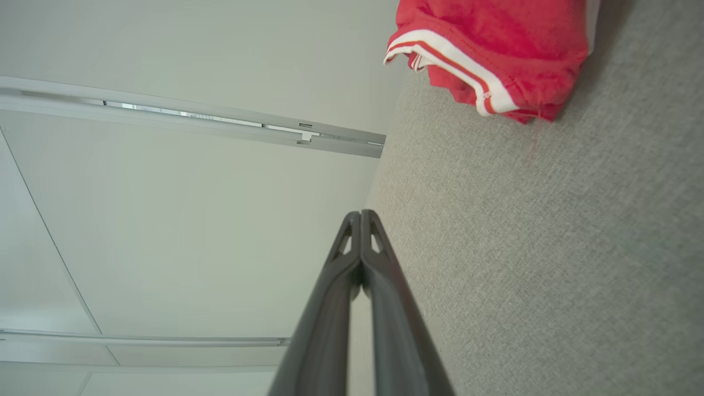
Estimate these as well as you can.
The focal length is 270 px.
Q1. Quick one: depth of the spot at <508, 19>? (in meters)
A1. About 0.127m.

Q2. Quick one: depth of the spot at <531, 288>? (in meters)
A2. About 0.147m.

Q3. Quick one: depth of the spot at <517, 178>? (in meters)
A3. About 0.162m.

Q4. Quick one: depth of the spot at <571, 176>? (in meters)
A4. About 0.132m.

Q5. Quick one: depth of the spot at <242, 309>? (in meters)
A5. About 0.934m.

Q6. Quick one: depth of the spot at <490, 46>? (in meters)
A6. About 0.138m.

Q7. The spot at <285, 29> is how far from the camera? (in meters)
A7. About 0.568m.

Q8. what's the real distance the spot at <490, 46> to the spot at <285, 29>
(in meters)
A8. About 0.554m.

